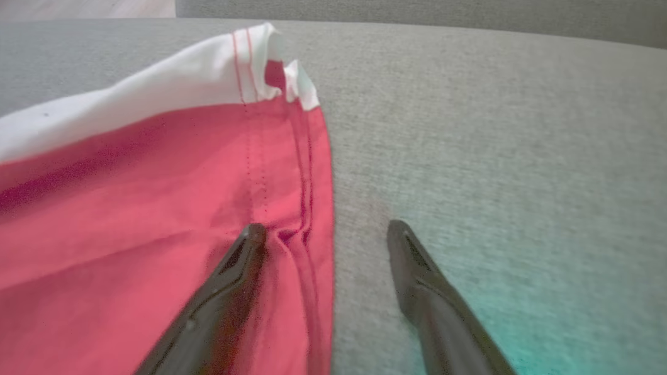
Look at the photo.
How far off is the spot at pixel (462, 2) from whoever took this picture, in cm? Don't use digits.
Twenty-eight centimetres.
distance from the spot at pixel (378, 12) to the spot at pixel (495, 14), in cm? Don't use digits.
Ten centimetres.
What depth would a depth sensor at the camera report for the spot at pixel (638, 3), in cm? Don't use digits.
Twenty-six centimetres.
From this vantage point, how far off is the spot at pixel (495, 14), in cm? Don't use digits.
Twenty-eight centimetres.
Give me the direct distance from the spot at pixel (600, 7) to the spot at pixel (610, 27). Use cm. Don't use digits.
Two centimetres.
